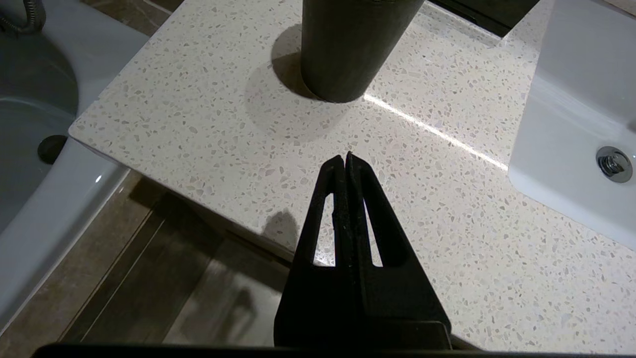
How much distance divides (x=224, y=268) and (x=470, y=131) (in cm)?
93.7

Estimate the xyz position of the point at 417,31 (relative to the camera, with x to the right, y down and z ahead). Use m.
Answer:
(0.095, -0.147, 0.306)

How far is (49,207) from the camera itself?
42.2cm

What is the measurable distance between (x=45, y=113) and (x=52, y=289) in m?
0.619

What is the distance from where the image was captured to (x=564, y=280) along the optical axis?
0.823 ft

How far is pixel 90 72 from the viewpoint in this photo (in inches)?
19.42

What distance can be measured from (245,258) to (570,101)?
0.916 meters

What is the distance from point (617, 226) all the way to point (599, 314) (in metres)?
0.280

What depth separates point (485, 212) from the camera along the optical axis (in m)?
0.260

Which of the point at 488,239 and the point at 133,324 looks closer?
the point at 488,239

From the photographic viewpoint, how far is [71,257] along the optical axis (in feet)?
1.431

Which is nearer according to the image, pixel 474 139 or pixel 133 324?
pixel 474 139

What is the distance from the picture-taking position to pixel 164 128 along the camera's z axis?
0.244 meters

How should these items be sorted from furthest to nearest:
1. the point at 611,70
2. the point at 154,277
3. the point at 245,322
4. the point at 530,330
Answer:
1. the point at 245,322
2. the point at 154,277
3. the point at 611,70
4. the point at 530,330

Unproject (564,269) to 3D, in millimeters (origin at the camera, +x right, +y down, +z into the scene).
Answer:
(194, 65, 253)

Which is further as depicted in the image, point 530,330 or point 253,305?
point 253,305

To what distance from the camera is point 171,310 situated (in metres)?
0.875

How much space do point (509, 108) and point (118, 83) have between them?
33.3 centimetres

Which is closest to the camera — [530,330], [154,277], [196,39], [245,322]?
[530,330]

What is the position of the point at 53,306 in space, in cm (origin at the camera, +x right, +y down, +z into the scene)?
(-34.1, 15.5, 42.0)

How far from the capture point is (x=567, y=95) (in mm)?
479

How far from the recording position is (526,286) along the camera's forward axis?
0.804 ft

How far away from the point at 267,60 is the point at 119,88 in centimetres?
11.6
